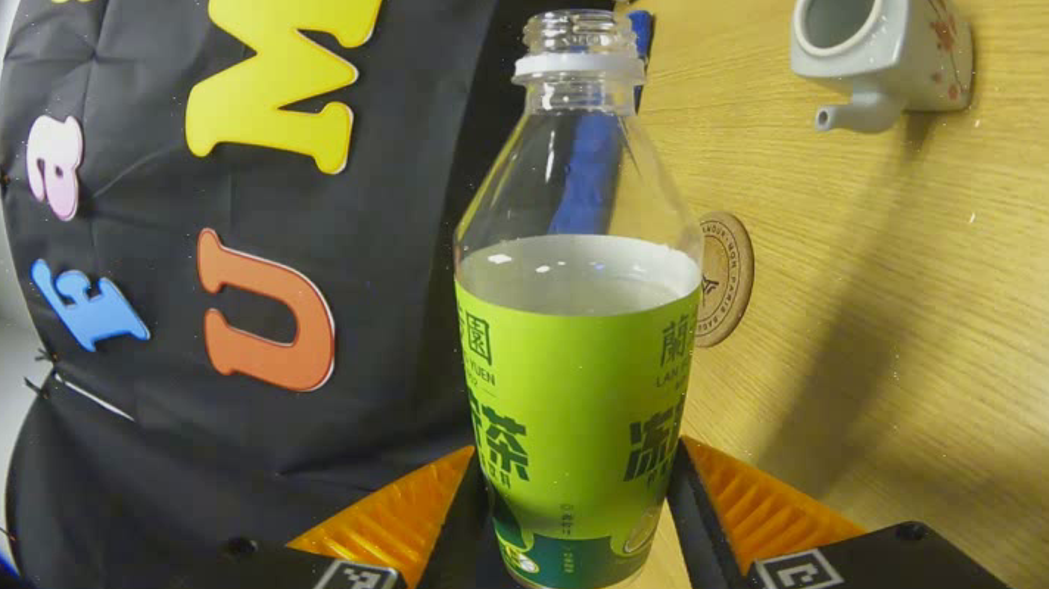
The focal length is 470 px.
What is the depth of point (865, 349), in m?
0.174
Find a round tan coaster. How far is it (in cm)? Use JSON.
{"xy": [724, 233], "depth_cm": 28.9}
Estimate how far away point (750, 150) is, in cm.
28.4
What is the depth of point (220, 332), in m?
0.639
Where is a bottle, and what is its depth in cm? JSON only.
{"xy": [579, 233], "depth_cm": 9.2}
